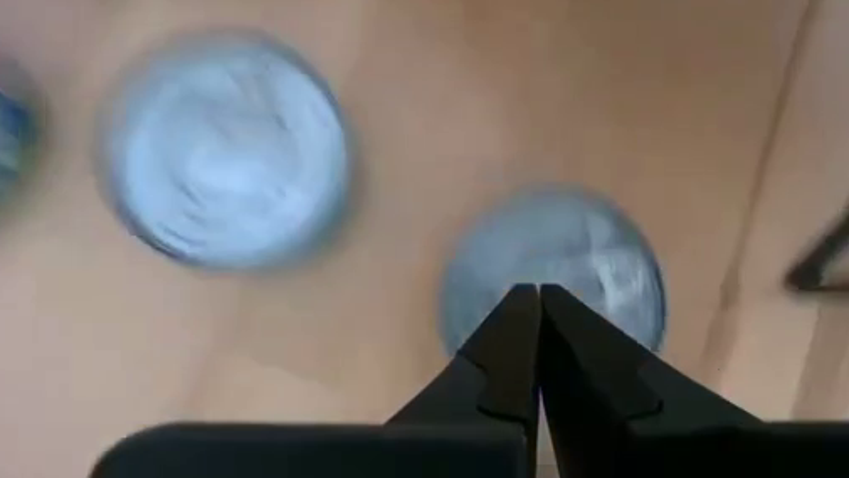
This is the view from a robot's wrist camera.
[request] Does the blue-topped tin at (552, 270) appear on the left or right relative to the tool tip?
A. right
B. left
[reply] A
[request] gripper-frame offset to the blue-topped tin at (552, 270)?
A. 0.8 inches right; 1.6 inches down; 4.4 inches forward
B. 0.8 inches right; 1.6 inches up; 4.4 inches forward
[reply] A
